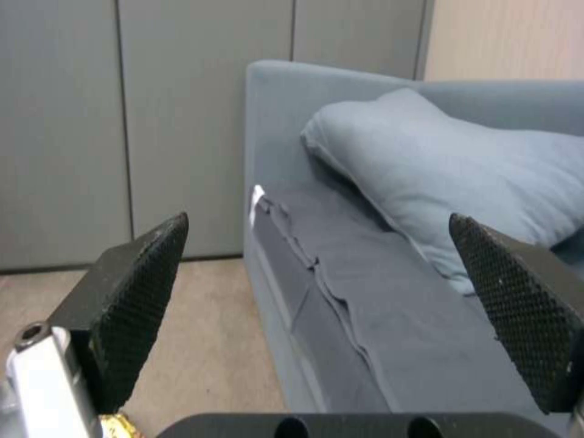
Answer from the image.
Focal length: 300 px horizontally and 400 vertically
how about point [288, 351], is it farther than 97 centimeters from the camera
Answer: No.
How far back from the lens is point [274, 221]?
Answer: 68.8 centimeters.
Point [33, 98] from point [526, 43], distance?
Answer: 158.1 centimeters.
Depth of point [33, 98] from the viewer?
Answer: 94.6 centimeters.
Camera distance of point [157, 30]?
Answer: 99.0 centimeters.
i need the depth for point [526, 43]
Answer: 92.7 centimeters.
